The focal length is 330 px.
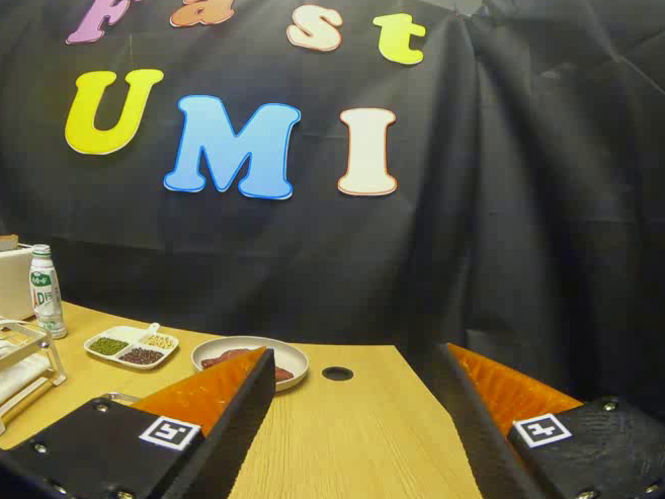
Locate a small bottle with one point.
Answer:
(48,290)

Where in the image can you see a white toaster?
(7, 270)

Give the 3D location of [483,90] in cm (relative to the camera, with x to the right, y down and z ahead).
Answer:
(47.4, -57.4, 85.8)

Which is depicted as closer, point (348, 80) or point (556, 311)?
point (556, 311)

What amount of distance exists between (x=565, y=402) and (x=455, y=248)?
0.792 m

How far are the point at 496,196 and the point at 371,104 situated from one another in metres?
0.463

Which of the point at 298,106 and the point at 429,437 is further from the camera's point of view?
the point at 298,106

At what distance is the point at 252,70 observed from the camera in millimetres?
803

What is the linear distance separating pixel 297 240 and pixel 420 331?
0.414 metres

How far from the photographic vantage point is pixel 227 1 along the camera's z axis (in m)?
0.772

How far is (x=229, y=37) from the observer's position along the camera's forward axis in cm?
78.6

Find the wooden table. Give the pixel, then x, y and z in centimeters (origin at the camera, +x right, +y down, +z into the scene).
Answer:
[351, 452], at (1.4, 24.7, 28.6)

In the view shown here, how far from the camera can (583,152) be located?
1.730ft

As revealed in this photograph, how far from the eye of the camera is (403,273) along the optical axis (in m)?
0.823

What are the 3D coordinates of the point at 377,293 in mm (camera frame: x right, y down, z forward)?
(109, 126, 815)

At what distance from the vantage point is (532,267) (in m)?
0.671

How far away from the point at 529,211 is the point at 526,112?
300 millimetres

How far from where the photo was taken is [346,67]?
0.855 m

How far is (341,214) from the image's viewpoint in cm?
83.4
